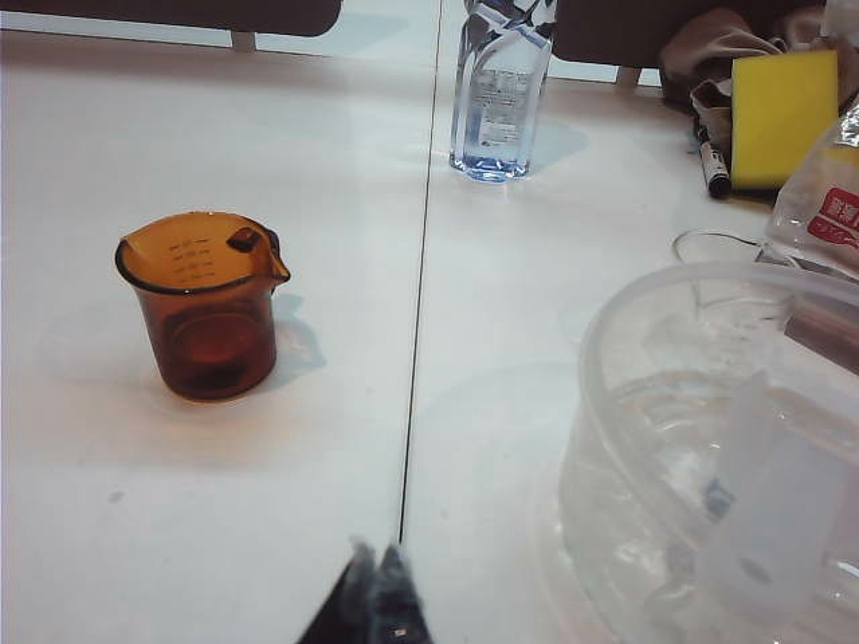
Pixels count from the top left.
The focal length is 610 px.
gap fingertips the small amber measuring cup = 207 mm
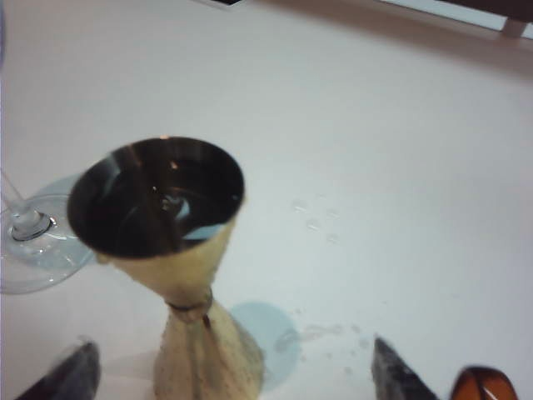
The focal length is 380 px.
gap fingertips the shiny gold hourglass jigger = 43 mm
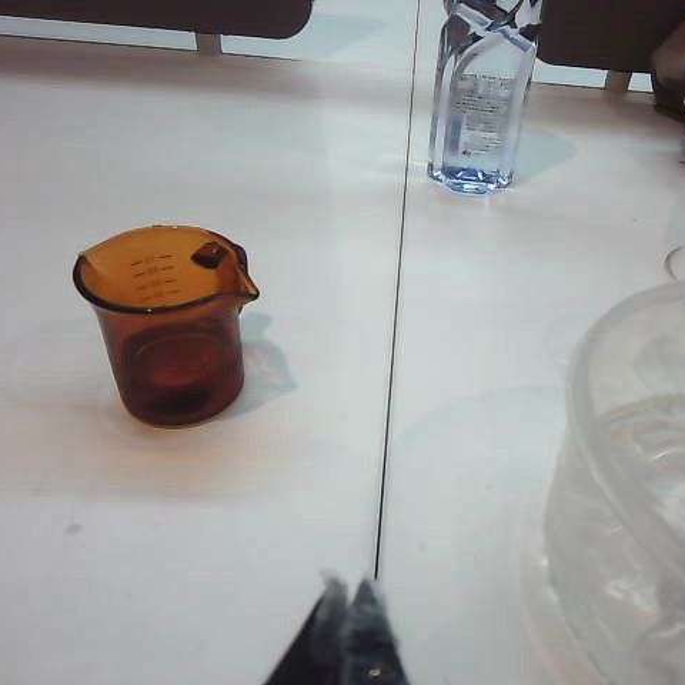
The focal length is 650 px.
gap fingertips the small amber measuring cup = 207 mm
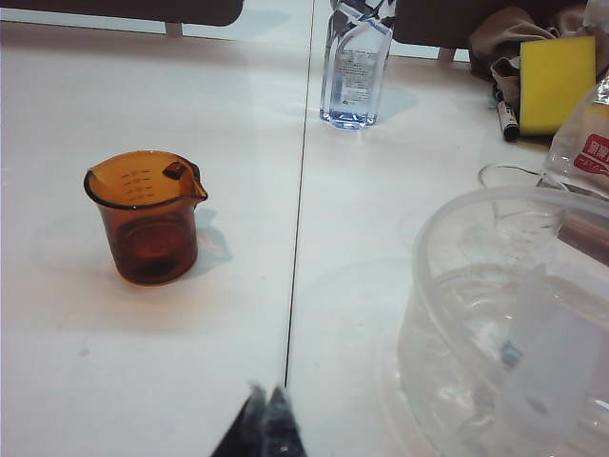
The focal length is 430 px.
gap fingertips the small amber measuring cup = 209 mm
